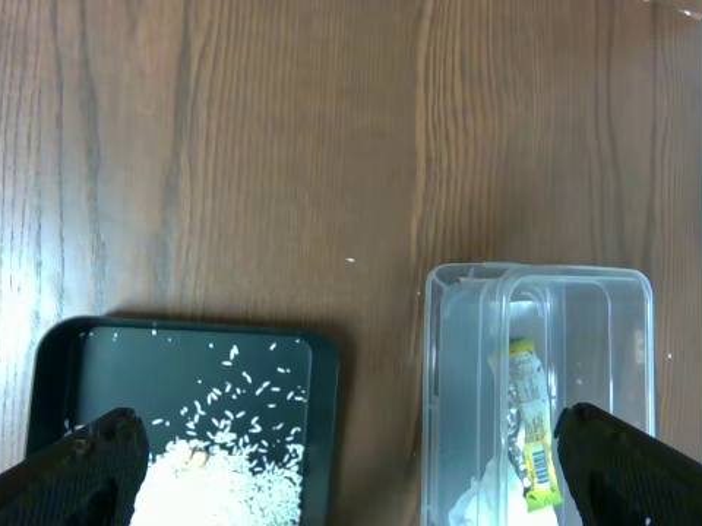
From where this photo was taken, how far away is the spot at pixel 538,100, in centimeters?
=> Depth: 45.1 centimeters.
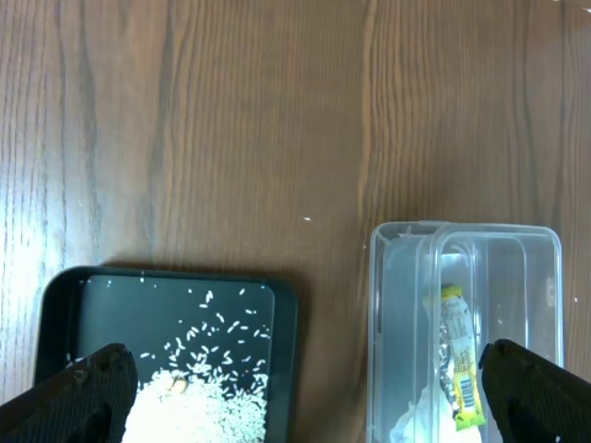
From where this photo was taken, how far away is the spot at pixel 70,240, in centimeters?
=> Depth: 32.7 centimeters.
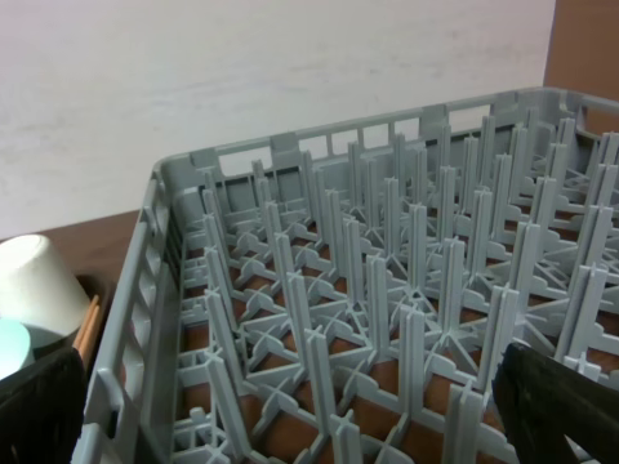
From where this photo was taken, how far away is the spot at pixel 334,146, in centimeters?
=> Depth: 51.6 centimeters.
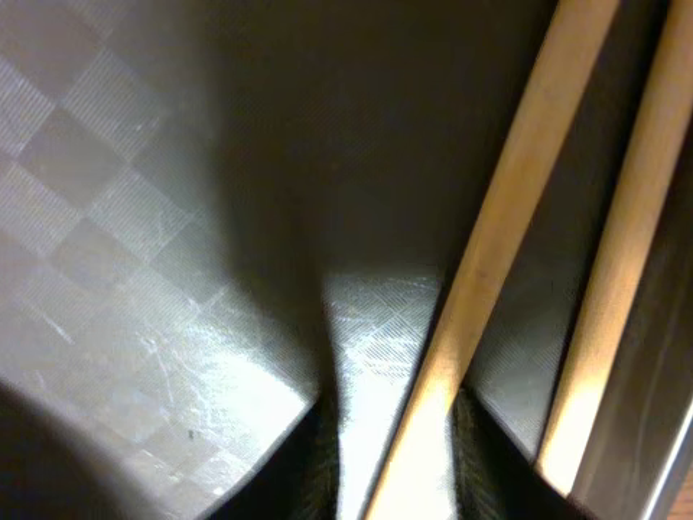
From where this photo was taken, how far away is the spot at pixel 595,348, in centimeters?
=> Depth: 8.2 centimeters.
